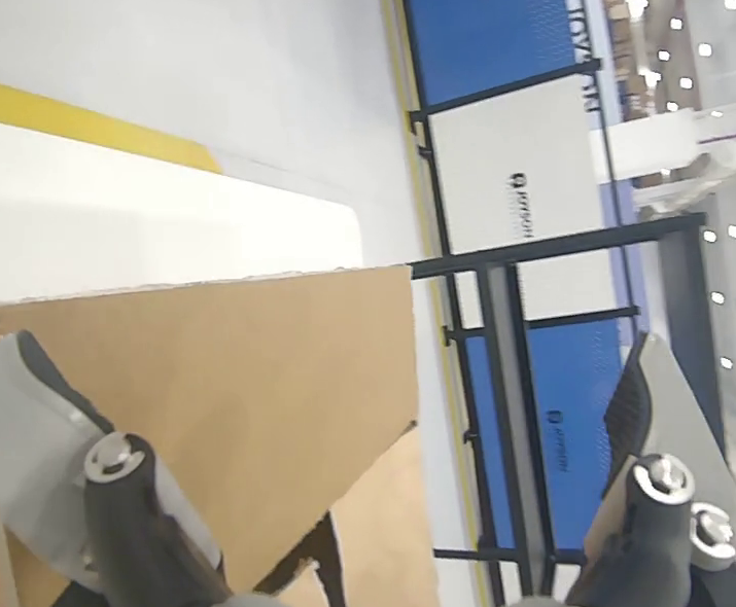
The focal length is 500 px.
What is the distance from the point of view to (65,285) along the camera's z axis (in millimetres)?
304

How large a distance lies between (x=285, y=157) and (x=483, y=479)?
2.488 m

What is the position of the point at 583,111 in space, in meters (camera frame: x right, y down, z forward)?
(1.208, -1.081, 2.703)

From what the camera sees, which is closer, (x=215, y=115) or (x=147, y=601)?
(x=147, y=601)

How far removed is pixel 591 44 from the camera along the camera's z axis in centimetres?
262.8

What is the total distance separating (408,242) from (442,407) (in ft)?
3.438

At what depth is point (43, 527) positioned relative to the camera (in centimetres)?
8.0

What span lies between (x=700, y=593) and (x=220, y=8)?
183.6 cm

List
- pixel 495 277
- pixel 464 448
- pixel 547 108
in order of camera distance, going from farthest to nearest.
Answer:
pixel 464 448 → pixel 547 108 → pixel 495 277

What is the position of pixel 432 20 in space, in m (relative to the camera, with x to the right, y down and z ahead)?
(0.396, -1.736, 3.005)

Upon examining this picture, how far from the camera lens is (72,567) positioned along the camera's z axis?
3.16 inches

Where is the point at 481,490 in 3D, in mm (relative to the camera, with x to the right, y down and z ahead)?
(770, 1273, 3276)

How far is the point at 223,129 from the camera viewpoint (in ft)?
4.933

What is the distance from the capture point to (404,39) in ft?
10.209

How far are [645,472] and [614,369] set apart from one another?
3.056 meters

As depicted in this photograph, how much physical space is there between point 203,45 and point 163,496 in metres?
1.646

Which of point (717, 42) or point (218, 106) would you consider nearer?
point (218, 106)

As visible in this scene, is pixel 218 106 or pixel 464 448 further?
pixel 464 448

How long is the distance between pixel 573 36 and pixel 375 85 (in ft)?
3.755

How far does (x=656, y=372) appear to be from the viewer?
101mm

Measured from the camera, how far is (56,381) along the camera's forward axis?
0.296ft

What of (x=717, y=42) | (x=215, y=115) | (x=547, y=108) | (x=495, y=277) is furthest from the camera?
(x=717, y=42)

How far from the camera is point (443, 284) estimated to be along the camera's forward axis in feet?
10.823
